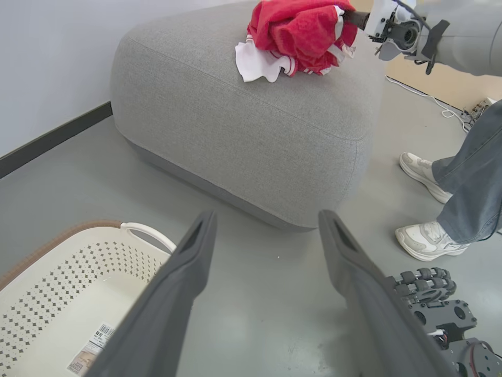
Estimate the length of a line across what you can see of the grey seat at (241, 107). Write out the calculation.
True span ≈ 52.1 cm
Opposite edges: (112, 70), (370, 145)
Apparent span = √((370 - 112)² + (145 - 70)²) = 269 px
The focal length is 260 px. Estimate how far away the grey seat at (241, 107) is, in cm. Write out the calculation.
Distance = focal length · true span / apparent span = 260 · 52.1 / 269 = 50.4 cm
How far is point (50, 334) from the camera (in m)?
0.392
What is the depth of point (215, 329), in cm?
47.7
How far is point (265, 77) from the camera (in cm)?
45.9
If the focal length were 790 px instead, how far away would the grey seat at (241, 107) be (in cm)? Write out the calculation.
Distance = focal length · true span / apparent span = 790 · 52.1 / 269 = 153.0 cm
